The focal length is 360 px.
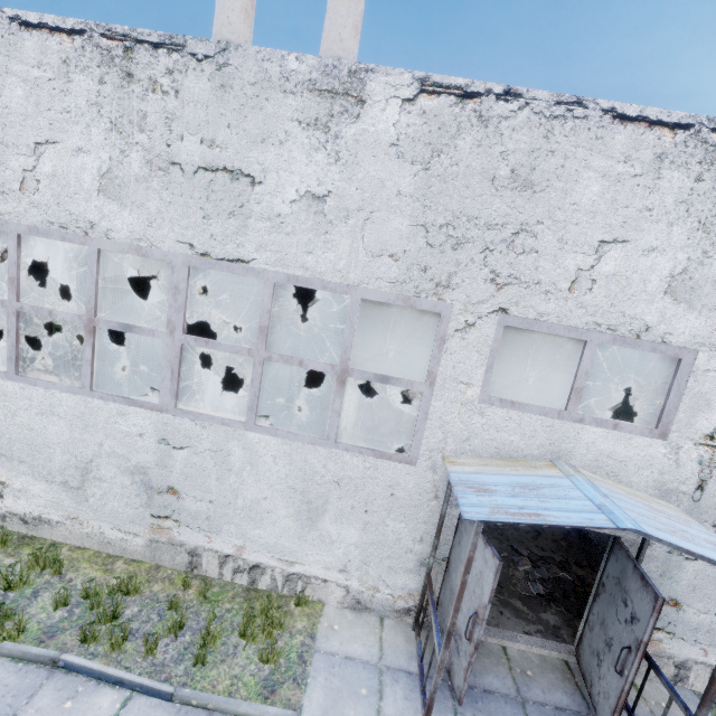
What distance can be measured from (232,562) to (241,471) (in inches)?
64.9

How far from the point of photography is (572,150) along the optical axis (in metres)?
4.59

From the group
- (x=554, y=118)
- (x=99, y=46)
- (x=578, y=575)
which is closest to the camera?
(x=554, y=118)

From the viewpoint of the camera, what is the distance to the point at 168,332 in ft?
18.0

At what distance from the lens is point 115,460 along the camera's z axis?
5.87m

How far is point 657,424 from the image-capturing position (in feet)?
16.8

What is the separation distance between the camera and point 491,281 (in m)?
4.93

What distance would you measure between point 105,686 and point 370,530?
3.71m

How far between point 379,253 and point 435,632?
5040mm

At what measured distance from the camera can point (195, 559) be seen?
6047 millimetres

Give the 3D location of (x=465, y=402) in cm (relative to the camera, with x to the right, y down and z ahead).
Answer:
(158, 65, 523)

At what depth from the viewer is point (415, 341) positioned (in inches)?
916

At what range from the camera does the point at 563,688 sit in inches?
209

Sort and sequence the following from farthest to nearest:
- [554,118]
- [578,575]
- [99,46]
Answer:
[578,575]
[99,46]
[554,118]

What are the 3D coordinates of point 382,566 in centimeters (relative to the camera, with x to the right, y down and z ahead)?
(39, 336, 577)

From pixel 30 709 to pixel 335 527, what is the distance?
12.7 feet

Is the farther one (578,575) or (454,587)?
(578,575)

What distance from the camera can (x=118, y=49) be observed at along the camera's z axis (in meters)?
4.85

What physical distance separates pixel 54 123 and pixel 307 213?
3.83 metres

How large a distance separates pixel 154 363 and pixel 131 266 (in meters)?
6.91

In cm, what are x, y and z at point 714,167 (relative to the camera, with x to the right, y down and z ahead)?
(447, -239, 449)

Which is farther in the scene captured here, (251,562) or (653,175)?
(251,562)
